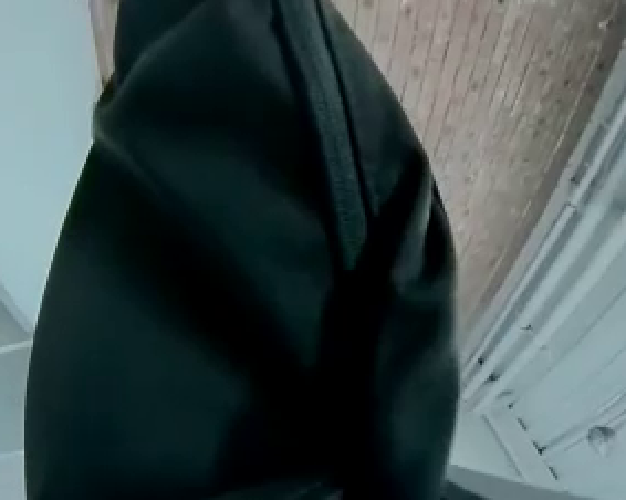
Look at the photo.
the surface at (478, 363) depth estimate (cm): 218.9
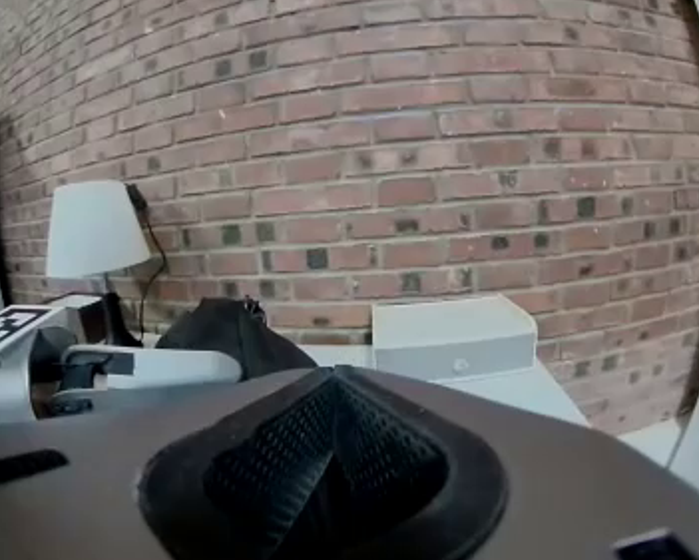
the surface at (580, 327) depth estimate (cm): 57.0
